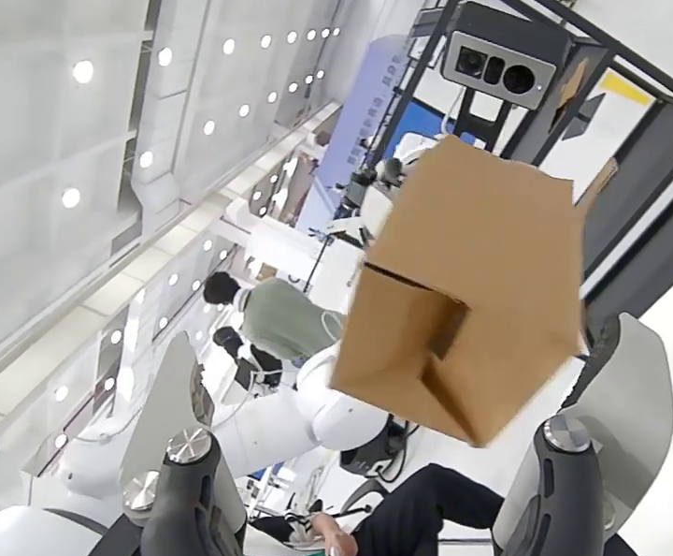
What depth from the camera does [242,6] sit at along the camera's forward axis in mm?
5141

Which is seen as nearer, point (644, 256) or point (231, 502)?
point (231, 502)

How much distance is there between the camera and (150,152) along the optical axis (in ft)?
16.744

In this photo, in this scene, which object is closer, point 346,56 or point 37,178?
point 37,178

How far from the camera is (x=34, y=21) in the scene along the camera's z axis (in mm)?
3469

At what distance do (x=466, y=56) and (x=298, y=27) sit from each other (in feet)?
21.519

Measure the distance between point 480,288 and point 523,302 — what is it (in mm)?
17

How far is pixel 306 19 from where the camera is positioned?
5.964 metres

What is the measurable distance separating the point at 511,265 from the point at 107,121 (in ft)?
16.576

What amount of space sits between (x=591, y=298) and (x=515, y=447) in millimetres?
725

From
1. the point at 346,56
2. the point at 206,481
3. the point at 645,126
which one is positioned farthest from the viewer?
the point at 346,56

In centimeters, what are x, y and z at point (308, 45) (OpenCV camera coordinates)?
(-41.8, -312.7, 621.9)

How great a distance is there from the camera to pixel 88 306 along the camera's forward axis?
460.9 centimetres

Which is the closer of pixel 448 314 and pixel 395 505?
pixel 448 314

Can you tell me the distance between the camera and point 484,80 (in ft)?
0.854

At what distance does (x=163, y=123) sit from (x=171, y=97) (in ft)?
0.909

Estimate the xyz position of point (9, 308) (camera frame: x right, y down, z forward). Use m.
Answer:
(-3.029, 0.278, 4.383)

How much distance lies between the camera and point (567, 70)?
1176 mm

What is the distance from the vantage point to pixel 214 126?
5825 millimetres

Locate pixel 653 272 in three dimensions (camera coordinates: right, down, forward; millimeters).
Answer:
(915, -24, 1190)

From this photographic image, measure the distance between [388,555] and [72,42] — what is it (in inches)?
171.89

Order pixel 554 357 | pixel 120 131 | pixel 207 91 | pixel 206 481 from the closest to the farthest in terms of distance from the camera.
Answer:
pixel 206 481 → pixel 554 357 → pixel 120 131 → pixel 207 91

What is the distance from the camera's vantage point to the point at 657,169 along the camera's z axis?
104.5 cm
